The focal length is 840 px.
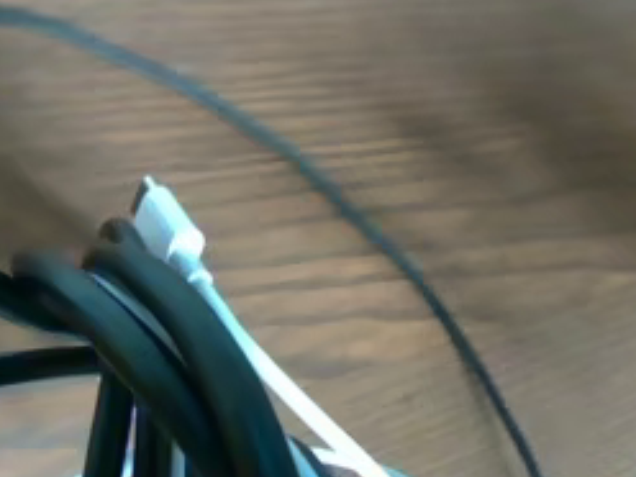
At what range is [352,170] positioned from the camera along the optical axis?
35.5 cm

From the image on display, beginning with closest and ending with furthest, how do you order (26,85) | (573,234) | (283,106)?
(26,85)
(283,106)
(573,234)

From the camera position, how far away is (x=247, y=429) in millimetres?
83

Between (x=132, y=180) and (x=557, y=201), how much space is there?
0.687 feet

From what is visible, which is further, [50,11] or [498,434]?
[498,434]

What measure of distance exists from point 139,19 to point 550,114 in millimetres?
209

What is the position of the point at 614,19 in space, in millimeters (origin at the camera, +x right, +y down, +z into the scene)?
(166, -123, 462)

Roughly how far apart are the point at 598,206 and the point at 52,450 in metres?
0.284

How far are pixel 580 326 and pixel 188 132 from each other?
205 millimetres

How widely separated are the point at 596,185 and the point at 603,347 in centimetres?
8.3

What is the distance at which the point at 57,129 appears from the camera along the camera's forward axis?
302 mm

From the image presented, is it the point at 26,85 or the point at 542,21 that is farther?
the point at 542,21

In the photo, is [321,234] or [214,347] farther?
[321,234]

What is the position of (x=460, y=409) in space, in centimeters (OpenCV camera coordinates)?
(6.0, 7.2, 34.9)

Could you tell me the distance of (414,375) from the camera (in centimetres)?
34.3

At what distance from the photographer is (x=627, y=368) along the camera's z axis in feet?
1.308

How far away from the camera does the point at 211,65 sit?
1.108ft

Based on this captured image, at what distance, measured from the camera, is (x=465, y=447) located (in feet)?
1.133

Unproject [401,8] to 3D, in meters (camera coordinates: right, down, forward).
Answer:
(0.039, -0.108, 0.392)

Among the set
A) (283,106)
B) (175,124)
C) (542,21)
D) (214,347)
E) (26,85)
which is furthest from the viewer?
(542,21)

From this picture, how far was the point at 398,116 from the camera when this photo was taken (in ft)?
1.229

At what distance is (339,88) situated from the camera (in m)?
0.363

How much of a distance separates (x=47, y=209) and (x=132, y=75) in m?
0.063
